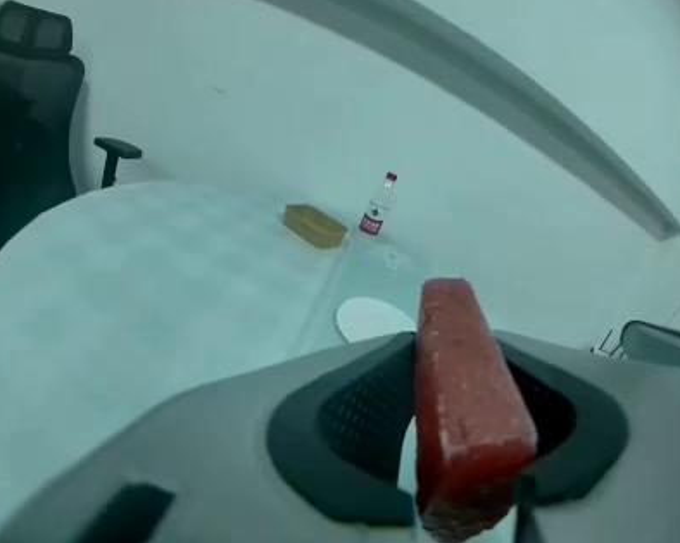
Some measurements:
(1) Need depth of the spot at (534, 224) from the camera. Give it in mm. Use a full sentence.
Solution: The camera is separated from the spot at (534, 224) by 940 millimeters.
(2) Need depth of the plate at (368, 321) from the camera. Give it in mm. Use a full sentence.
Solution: The camera is separated from the plate at (368, 321) by 484 millimeters.
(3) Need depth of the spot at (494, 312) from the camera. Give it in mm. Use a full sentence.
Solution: The camera is separated from the spot at (494, 312) by 1176 millimeters.
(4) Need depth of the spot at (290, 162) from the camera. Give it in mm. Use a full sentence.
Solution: The camera is separated from the spot at (290, 162) by 887 millimeters.
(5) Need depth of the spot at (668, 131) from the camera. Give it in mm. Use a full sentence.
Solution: The camera is separated from the spot at (668, 131) by 485 millimeters.
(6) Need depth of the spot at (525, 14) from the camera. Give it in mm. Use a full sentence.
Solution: The camera is separated from the spot at (525, 14) by 427 millimeters.
